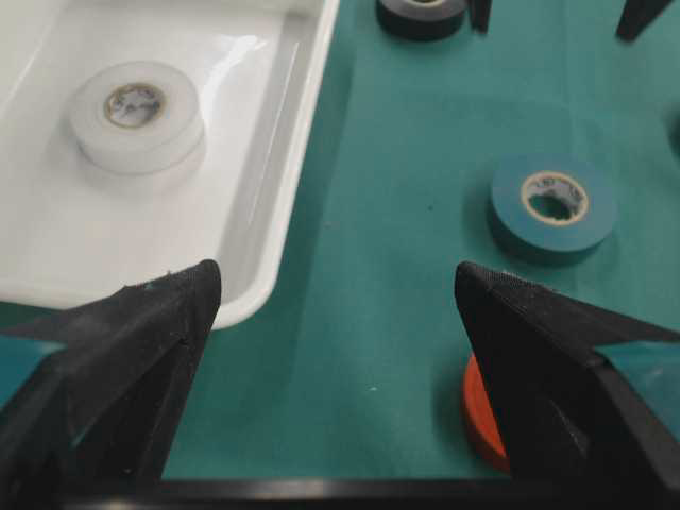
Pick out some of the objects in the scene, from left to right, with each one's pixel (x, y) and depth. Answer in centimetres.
white plastic tray: [72, 232], 38.5 cm
white tape roll: [133, 117], 40.9 cm
blue tape roll: [546, 209], 39.7 cm

